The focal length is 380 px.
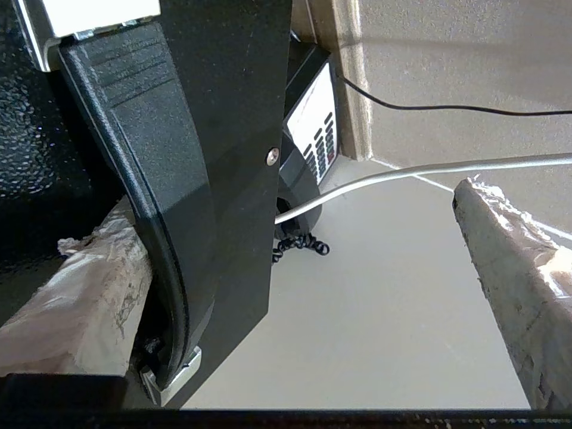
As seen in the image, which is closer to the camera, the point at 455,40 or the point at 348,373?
the point at 455,40

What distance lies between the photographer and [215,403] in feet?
1.596

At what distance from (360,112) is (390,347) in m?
0.291

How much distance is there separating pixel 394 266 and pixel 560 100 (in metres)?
0.253

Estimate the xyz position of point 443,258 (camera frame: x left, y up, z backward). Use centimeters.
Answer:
(-19.6, -5.5, -48.2)

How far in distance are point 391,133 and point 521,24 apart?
0.221m

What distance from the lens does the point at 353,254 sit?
51.3cm

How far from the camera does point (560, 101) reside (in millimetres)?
320

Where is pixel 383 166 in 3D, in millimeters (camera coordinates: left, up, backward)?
(-143, 70, -569)

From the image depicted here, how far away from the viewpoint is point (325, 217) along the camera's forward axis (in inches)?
21.50

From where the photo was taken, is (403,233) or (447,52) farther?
(403,233)

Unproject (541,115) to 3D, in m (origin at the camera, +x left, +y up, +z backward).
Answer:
(-0.227, 0.088, -0.343)

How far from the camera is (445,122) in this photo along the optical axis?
426mm

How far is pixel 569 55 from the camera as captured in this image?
28.4 centimetres

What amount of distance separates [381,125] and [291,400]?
1.176 feet

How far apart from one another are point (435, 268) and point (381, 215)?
0.318 feet

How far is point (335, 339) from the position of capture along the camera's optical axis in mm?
475

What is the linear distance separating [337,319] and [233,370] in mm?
149

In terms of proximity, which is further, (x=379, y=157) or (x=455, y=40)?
(x=379, y=157)

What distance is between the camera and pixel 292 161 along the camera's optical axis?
0.384m

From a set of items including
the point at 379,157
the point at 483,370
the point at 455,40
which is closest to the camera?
the point at 455,40

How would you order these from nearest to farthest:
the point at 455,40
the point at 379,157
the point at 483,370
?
the point at 455,40
the point at 483,370
the point at 379,157

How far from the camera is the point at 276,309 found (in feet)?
1.669
